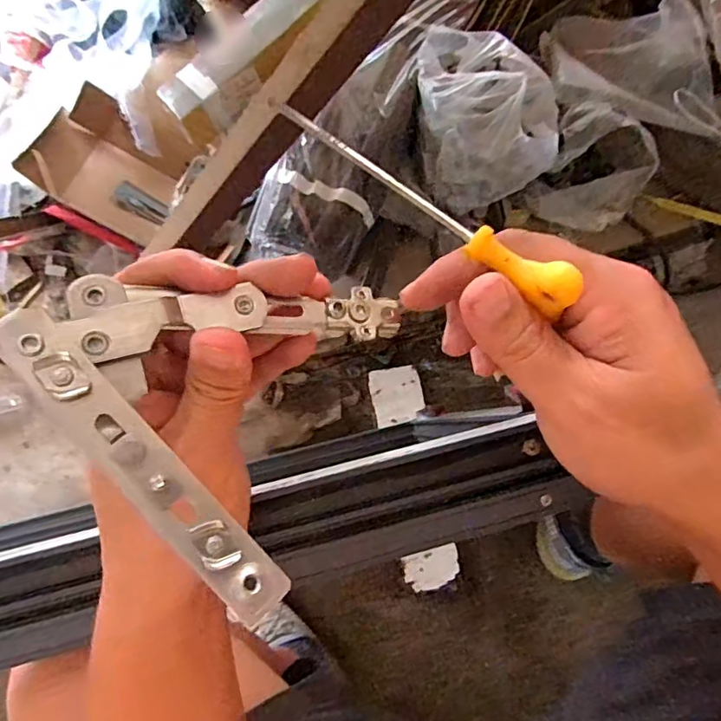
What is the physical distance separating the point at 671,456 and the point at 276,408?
29.07 inches

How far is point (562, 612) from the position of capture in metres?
0.821

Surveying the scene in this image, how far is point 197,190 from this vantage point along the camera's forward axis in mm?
462

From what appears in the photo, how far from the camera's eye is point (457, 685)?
2.584ft

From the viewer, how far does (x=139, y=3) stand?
957mm

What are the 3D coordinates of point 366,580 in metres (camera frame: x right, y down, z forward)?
(0.008, 0.329, 0.815)

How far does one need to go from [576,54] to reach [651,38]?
95 millimetres

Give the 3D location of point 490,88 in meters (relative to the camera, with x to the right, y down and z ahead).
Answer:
(0.158, -0.329, 0.660)

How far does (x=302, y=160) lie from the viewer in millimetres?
618

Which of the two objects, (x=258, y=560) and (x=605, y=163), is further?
(x=605, y=163)

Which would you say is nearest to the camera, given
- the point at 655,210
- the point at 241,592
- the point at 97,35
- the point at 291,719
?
the point at 241,592

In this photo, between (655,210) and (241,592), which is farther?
(655,210)

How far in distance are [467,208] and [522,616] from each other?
605 mm

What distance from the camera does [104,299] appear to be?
211 millimetres

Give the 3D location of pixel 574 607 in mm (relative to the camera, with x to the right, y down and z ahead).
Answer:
(322, 370, 818)

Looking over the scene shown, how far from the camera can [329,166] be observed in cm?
61.7

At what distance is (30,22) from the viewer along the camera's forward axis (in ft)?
3.273

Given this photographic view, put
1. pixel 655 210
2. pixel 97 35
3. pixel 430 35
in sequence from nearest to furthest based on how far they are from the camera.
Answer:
1. pixel 430 35
2. pixel 655 210
3. pixel 97 35

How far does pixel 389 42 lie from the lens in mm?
700

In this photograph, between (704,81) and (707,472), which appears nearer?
(707,472)

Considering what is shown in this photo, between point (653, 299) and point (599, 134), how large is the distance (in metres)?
0.597

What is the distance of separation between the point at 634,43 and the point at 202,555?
0.860 m

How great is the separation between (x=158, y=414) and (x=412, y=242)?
0.547 meters
